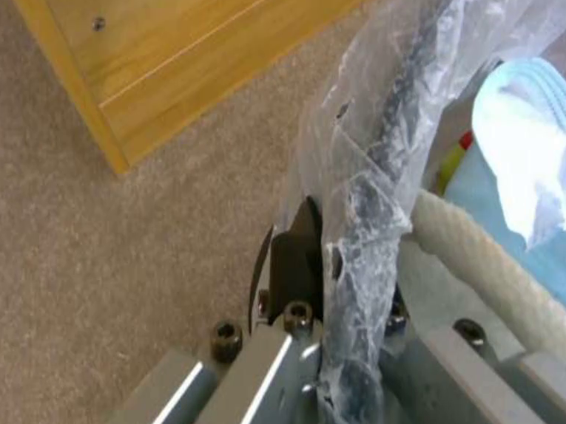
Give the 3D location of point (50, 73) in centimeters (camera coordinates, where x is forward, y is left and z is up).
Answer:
(44.0, 27.9, 12.5)

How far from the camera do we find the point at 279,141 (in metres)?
0.419

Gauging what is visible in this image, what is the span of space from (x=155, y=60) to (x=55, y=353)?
23.3cm

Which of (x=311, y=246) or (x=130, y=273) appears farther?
(x=130, y=273)

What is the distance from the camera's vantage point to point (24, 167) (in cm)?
40.1

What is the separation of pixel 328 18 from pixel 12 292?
0.425 m

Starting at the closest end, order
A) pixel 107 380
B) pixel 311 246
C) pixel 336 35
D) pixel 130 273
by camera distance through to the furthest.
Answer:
pixel 311 246 < pixel 107 380 < pixel 130 273 < pixel 336 35

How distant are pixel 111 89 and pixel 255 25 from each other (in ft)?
0.514

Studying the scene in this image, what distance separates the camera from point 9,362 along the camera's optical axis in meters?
0.340

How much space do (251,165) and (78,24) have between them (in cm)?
19.8

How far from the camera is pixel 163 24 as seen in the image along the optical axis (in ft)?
1.154

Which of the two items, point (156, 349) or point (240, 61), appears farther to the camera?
point (240, 61)

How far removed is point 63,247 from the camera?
377 millimetres

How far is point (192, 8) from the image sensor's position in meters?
0.360

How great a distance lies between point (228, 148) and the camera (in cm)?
41.6

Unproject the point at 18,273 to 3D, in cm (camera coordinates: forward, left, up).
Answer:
(36.6, 26.8, -4.7)

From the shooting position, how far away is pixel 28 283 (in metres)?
0.364

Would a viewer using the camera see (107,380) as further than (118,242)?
No

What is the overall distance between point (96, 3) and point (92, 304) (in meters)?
0.222

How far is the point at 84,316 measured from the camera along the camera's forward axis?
0.356 m

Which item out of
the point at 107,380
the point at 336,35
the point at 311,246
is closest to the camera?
the point at 311,246

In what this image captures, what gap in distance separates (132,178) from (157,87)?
0.290 feet

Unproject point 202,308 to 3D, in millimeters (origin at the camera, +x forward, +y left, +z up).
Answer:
(363, 80, -73)
